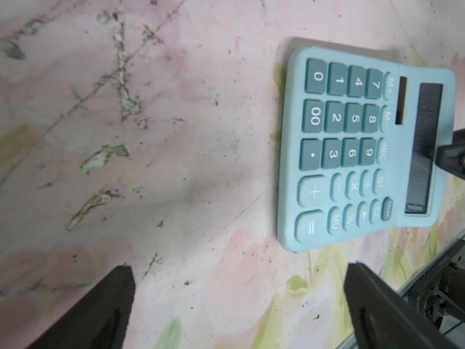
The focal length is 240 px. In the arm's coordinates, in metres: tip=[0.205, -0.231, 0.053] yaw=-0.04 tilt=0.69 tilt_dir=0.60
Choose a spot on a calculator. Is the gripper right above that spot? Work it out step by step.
Calculator: pixel (357, 151)
Where the gripper would land: (199, 239)
Offset right in the picture ≈ 0.105 m
Offset up in the picture ≈ 0.038 m
Picture right, in the arm's axes = (cos(yaw), sin(yaw)) = (cos(-0.04), sin(-0.04)) = (0.999, -0.040)
Picture up, in the arm's axes = (-sin(yaw), cos(yaw)) = (0.040, 0.999)
Move = offset right × picture right + offset up × picture up = 0.105 × (0.999, -0.040) + 0.038 × (0.040, 0.999) = (0.106, 0.034) m
Target = tip + move = (0.205, -0.231) + (0.106, 0.034) = (0.311, -0.197) m
Distance to move = √(0.106² + 0.034²) = 0.111 m
Lined up (within 0.02 m)? 0.111 ≥ 0.02, so no
